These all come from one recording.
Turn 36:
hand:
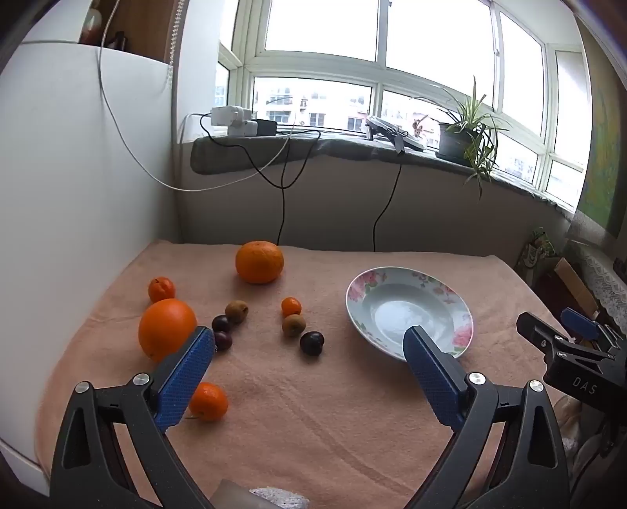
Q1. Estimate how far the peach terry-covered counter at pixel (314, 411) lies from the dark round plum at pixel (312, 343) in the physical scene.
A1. The real-world distance between the dark round plum at pixel (312, 343) and the peach terry-covered counter at pixel (314, 411) is approximately 7.6cm.

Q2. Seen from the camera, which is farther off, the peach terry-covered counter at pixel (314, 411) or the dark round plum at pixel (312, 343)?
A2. Comparing how far the peach terry-covered counter at pixel (314, 411) and the dark round plum at pixel (312, 343) are from the camera, the farther is the dark round plum.

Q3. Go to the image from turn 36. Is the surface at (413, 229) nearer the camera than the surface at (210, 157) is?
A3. No

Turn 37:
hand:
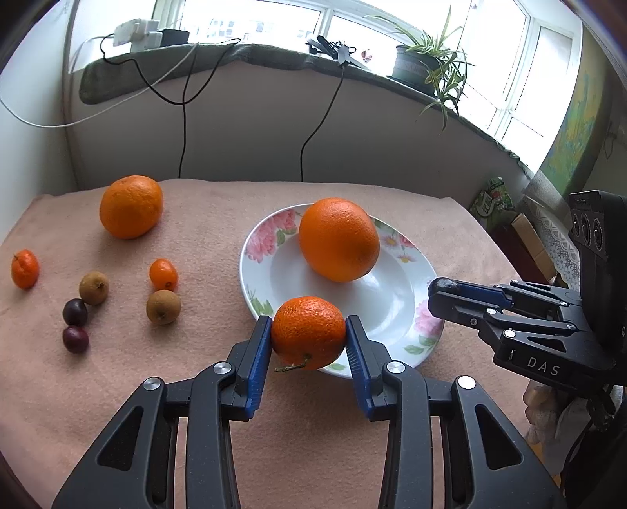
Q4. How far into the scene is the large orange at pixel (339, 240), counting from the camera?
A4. The distance from the camera to the large orange at pixel (339, 240) comes out to 17.6cm.

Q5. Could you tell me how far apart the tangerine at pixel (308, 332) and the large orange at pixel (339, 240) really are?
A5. The large orange at pixel (339, 240) lies at a distance from the tangerine at pixel (308, 332) of about 9.2cm.

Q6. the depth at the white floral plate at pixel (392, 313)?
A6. Seen from the camera, the white floral plate at pixel (392, 313) lies at a depth of 20.0cm.

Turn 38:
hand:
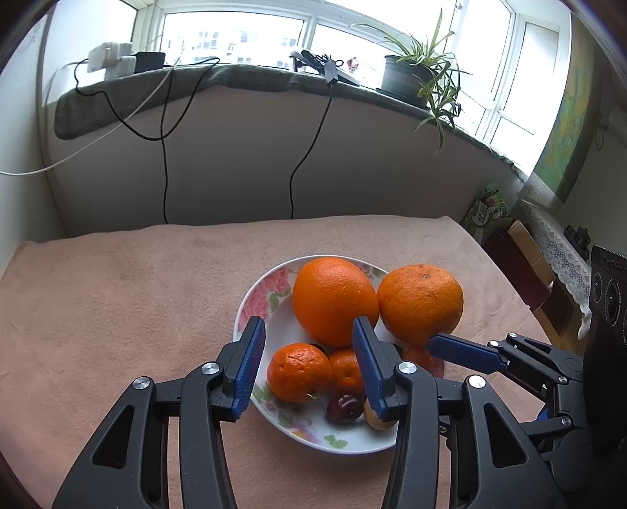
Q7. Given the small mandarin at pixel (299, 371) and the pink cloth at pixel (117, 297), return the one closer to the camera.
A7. Between the small mandarin at pixel (299, 371) and the pink cloth at pixel (117, 297), the one that comes first in depth is the small mandarin.

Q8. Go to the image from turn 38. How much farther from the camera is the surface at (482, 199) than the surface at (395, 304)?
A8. Relative to the camera, the surface at (482, 199) is deeper than the surface at (395, 304) by 50.8cm.

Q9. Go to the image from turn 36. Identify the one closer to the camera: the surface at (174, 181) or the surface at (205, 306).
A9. Measured from the camera, the closer of the surface at (174, 181) and the surface at (205, 306) is the surface at (205, 306).

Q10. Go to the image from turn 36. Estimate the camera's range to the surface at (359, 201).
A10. From where the picture was taken, the surface at (359, 201) is about 54.2cm away.

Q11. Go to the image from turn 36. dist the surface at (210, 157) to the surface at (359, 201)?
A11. The vector from the surface at (210, 157) to the surface at (359, 201) has a length of 35.9cm.

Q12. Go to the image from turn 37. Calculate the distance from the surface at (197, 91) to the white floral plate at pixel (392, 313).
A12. The distance of the surface at (197, 91) from the white floral plate at pixel (392, 313) is about 42.2cm.

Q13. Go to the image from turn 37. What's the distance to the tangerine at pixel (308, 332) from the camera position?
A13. The tangerine at pixel (308, 332) is at a depth of 9.9cm.

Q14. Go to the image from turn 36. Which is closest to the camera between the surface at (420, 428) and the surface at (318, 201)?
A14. Comparing the surface at (420, 428) and the surface at (318, 201), the smaller distance from the camera belongs to the surface at (420, 428).

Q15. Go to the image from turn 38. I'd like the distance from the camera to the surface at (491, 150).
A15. The distance from the camera to the surface at (491, 150) comes out to 53.5cm.

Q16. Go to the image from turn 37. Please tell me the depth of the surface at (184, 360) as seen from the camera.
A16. The depth of the surface at (184, 360) is 13.9cm.

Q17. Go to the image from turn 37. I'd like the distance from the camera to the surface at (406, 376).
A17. Looking through the camera, the surface at (406, 376) is about 6.9cm away.

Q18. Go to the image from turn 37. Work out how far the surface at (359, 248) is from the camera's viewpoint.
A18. Relative to the camera, the surface at (359, 248) sits at a depth of 17.8cm.

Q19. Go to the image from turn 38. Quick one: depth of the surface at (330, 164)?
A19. The z-distance from the camera to the surface at (330, 164) is 43.0cm.

